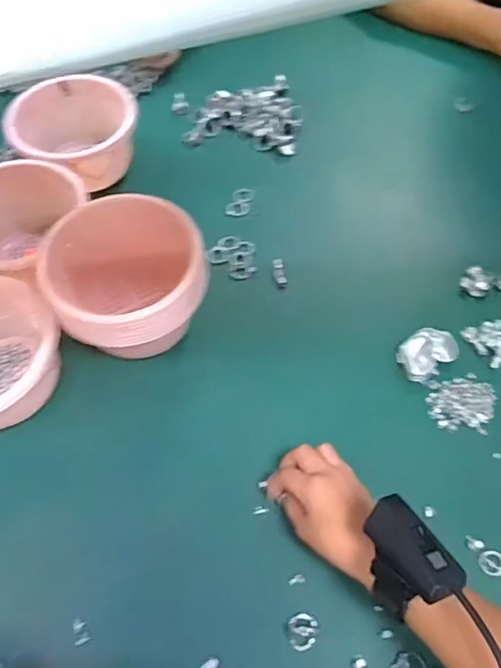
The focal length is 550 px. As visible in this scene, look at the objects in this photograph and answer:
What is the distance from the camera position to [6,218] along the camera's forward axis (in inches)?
25.89

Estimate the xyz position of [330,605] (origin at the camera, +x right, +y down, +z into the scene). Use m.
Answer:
(0.069, 0.231, 0.470)

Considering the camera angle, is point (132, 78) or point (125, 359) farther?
point (132, 78)

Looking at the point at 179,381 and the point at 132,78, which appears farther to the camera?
the point at 132,78

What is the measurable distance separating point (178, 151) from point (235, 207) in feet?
0.406

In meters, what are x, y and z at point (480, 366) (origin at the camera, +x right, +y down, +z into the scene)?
(0.247, 0.034, 0.581)

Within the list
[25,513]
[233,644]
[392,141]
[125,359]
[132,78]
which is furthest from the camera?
[392,141]

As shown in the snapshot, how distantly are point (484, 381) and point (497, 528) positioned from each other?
15.0cm

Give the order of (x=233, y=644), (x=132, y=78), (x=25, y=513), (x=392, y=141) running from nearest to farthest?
(x=233, y=644), (x=25, y=513), (x=132, y=78), (x=392, y=141)

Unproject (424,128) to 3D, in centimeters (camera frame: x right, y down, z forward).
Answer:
(28.7, -33.8, 88.8)

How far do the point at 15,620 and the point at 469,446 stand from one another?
442mm

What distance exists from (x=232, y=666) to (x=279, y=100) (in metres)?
0.699

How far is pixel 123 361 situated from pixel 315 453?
23.3 centimetres

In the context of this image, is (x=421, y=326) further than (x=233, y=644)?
Yes

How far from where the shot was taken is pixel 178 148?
74.2cm

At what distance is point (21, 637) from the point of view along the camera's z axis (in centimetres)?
47.6

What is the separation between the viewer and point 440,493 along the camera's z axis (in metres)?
0.519

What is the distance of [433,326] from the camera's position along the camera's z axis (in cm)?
60.6

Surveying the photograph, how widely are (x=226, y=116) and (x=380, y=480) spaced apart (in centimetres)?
53.0

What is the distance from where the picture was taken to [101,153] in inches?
26.33

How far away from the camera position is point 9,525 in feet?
1.712

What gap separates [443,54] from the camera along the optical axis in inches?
33.56

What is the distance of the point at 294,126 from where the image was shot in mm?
750
